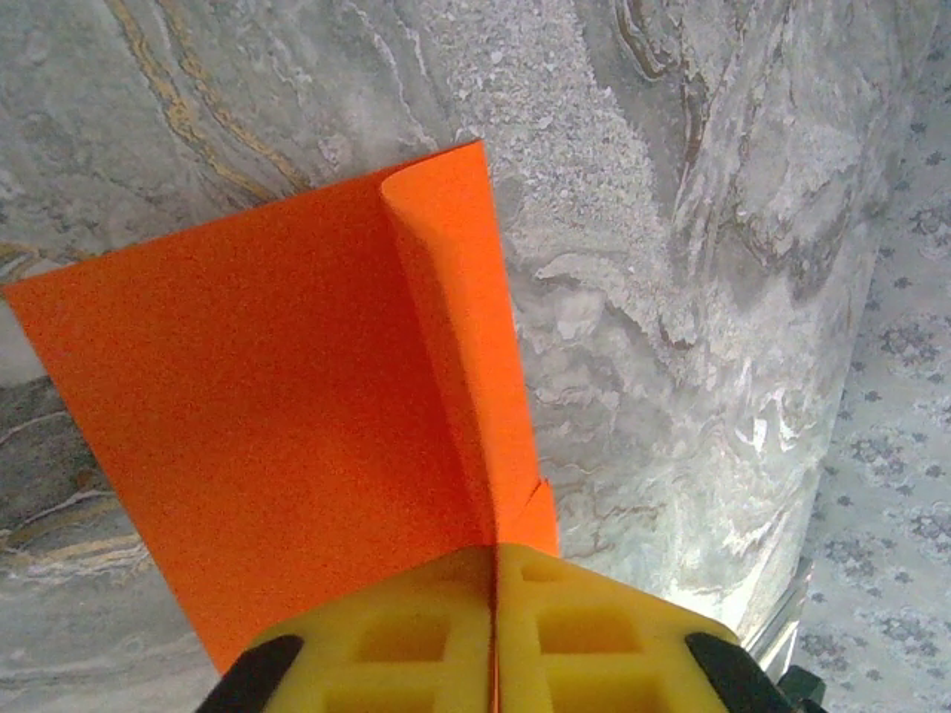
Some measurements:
Q: Does aligning the hand with the creased orange paper sheet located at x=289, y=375 involve moving right? True or false?
A: False
Q: tcp to the creased orange paper sheet along the approach axis, how far
A: ~2.5cm
Q: Homework: in the wrist camera image, how far above or below the gripper axis is the creased orange paper sheet?
A: Up by 2.3cm
